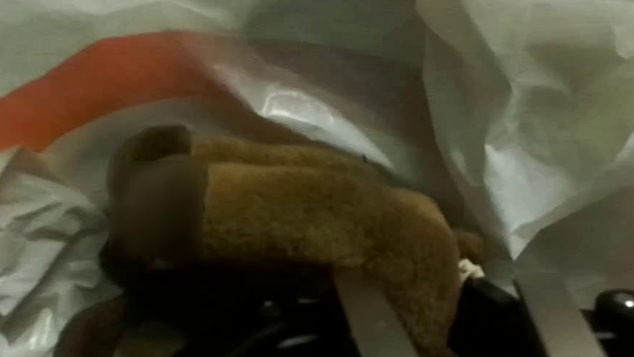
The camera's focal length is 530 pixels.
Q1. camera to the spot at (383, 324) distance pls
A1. 9.9 centimetres

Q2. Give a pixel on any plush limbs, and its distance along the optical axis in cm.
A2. (297, 216), 12.0 centimetres

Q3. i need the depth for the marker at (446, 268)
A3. no marker visible

